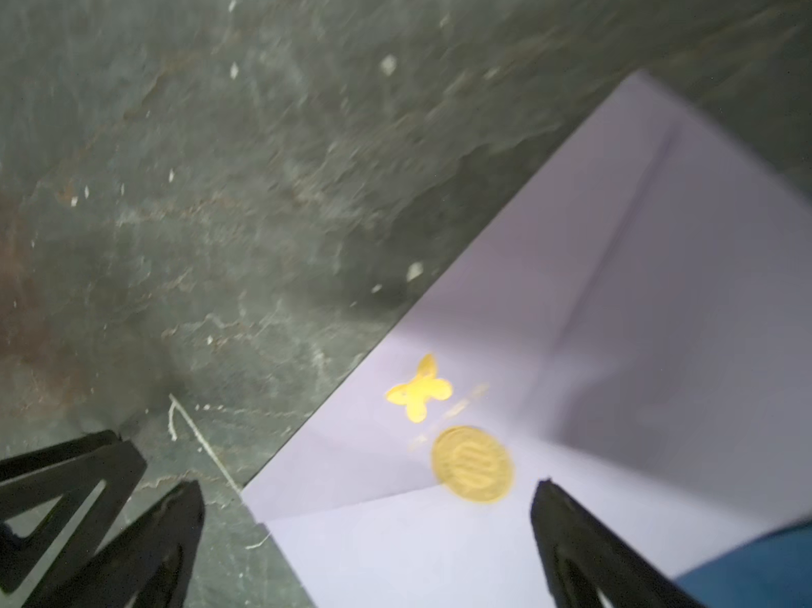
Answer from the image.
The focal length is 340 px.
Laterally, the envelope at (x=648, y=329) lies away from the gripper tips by 0.08 meters right.
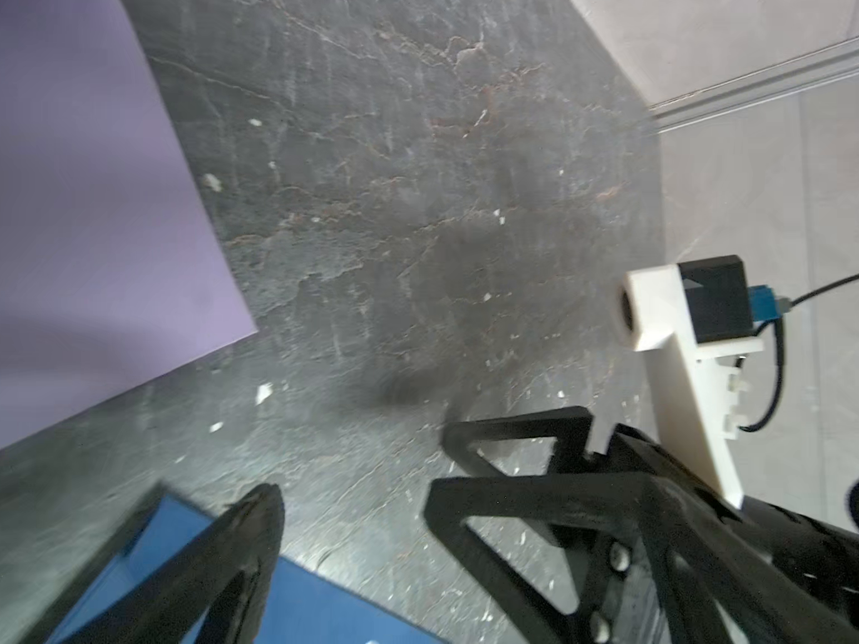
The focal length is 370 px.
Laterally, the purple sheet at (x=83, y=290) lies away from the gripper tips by 0.10 meters left.
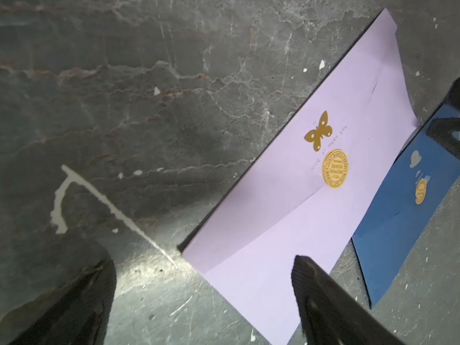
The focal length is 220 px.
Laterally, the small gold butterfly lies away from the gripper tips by 0.08 meters right.
